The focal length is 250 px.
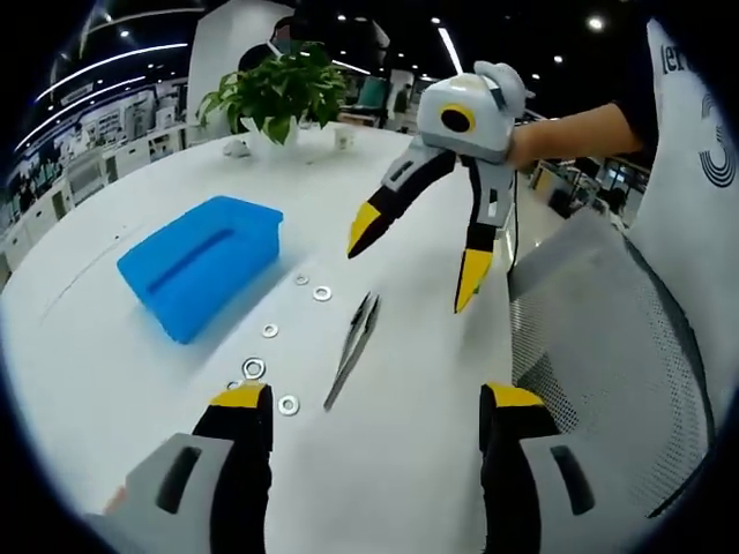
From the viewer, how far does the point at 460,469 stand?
12.3 centimetres

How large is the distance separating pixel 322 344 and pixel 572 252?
0.309m

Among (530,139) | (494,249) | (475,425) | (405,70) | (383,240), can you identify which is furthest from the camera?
(405,70)

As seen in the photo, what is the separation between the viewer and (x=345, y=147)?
0.688 metres

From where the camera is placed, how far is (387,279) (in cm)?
26.7

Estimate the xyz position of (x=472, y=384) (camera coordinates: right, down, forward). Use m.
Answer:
(0.084, 0.091, 0.180)

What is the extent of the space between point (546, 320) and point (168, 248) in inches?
17.75

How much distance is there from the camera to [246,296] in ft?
0.708

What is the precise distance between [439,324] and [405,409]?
0.095m

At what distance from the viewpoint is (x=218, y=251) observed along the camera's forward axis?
254mm

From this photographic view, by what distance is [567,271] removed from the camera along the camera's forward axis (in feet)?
0.765

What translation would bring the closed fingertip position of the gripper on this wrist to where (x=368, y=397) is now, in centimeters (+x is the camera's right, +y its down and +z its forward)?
(-0.7, 2.9, 4.7)

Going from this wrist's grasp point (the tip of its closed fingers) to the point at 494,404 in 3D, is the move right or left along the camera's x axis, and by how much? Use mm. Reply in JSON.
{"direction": "right", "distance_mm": 47}

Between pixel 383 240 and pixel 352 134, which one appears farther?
pixel 352 134

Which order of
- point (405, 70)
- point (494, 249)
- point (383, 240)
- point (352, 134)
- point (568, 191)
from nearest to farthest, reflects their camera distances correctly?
point (383, 240) → point (494, 249) → point (352, 134) → point (568, 191) → point (405, 70)

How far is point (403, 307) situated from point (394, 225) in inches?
6.59

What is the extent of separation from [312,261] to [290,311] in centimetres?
7.7

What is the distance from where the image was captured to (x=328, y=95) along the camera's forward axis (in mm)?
449

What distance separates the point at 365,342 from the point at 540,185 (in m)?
5.412

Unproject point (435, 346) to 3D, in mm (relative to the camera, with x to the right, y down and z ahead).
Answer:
(55, 62, 207)

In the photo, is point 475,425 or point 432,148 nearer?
point 475,425

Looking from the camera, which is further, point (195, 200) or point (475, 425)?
point (195, 200)

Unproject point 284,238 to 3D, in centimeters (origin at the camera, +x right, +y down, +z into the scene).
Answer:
(-11.6, -5.1, 29.9)

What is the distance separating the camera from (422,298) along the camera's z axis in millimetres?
253

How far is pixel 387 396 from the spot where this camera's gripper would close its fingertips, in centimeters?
5.8

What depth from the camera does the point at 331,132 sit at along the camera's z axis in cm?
105.3

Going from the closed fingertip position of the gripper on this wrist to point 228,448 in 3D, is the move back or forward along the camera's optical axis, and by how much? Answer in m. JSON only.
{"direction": "back", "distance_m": 0.062}
